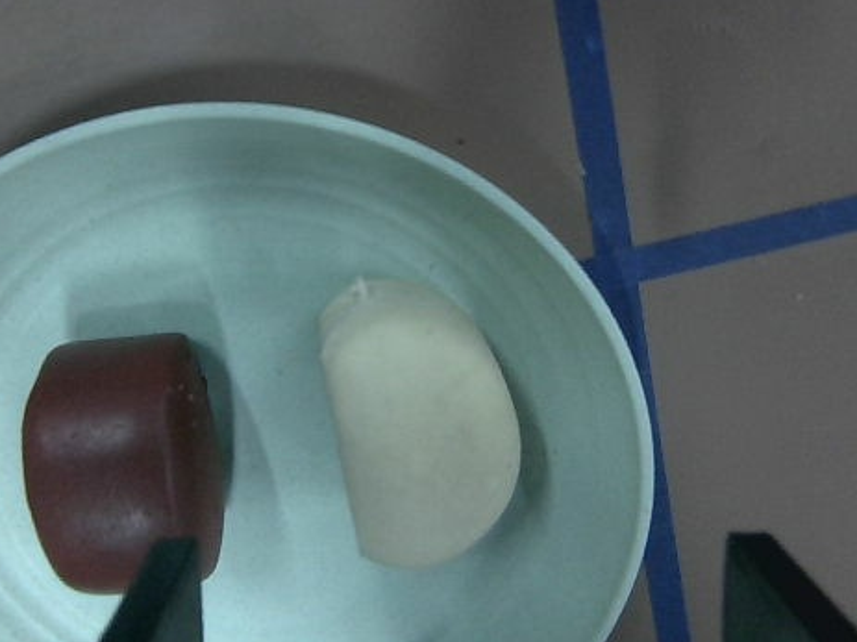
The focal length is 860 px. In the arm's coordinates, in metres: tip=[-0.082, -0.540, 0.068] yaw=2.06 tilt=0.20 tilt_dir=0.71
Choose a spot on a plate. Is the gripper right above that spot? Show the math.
Plate: pixel (213, 222)
Going straight down, the gripper lands at: (440, 470)
Error right in the picture ≈ -0.052 m
Error up in the picture ≈ 0.047 m
Picture right, in the arm's axes = (cos(yaw), sin(yaw)) = (cos(2.06), sin(2.06)) = (-0.470, 0.883)
Picture up, in the arm's axes = (-sin(yaw), cos(yaw)) = (-0.883, -0.470)
Move = error right · picture right + error up · picture up = -0.052 · (-0.470, 0.883) + 0.047 · (-0.883, -0.470) = (-0.017, -0.068) m
New position = tip + move = (-0.082, -0.540) + (-0.017, -0.068) = (-0.099, -0.608) m
Distance to move = √((-0.017)² + (-0.068)²) = 0.070 m
Lined up (within 0.02 m)? 0.070 ≥ 0.02, so no
